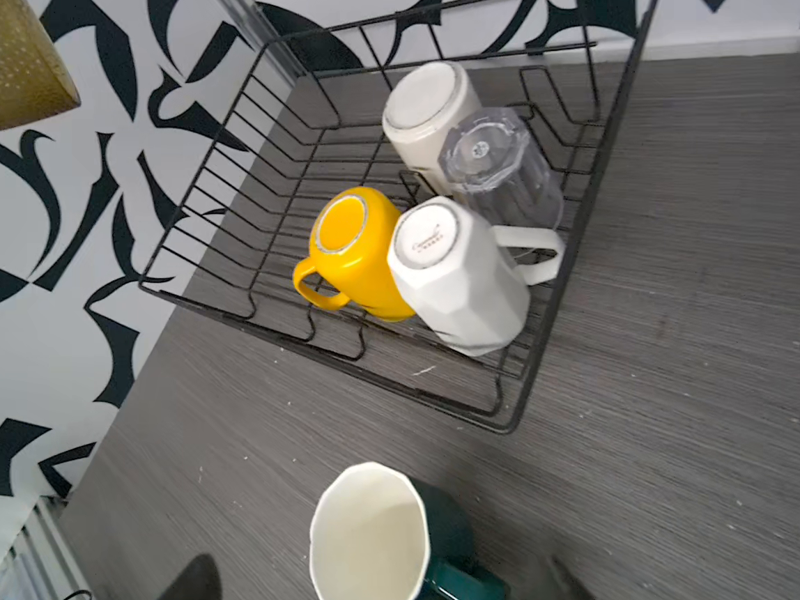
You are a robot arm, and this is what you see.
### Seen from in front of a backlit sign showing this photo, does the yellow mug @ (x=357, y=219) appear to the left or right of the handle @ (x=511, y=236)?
Left.

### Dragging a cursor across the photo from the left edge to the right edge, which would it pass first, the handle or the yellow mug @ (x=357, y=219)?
The yellow mug.

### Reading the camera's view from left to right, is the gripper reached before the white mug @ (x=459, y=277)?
Yes.

